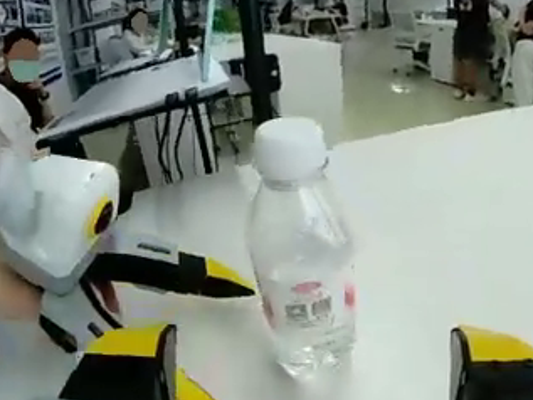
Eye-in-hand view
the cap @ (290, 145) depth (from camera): 151 mm
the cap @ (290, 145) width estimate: 33 mm
